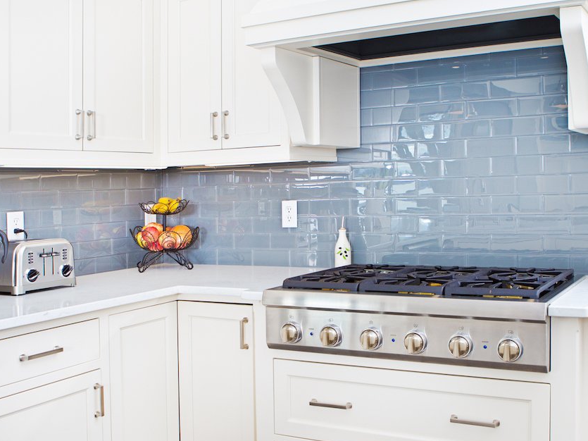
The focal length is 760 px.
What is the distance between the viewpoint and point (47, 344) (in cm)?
234

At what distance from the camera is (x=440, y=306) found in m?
2.20

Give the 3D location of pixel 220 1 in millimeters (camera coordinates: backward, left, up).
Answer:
(-3108, 295, 881)

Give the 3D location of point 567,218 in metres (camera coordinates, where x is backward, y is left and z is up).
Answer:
(-2.70, -0.99, 0.01)

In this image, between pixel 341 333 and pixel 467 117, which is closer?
pixel 341 333

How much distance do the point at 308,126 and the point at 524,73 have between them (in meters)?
0.82

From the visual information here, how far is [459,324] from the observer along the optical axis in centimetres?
218

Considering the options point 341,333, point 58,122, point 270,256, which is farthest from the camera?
point 270,256

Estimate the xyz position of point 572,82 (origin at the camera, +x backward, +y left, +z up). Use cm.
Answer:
(-237, -88, 44)

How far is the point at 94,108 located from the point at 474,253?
1.56 metres

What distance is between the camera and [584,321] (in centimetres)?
211

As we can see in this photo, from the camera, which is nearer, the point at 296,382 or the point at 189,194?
the point at 296,382

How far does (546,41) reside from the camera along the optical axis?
2676 mm

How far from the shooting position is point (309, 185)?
10.7 feet

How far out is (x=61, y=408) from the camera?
239 centimetres

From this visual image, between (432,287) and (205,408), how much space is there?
1.02 metres

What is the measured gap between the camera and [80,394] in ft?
8.06

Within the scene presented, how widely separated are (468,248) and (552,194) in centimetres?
38

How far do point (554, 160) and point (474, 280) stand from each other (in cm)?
64

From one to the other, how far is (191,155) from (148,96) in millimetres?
300

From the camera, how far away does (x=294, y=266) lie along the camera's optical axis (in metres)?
3.30

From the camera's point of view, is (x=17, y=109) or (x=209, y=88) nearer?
(x=17, y=109)

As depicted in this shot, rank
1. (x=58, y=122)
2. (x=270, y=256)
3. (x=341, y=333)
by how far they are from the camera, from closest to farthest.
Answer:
(x=341, y=333), (x=58, y=122), (x=270, y=256)
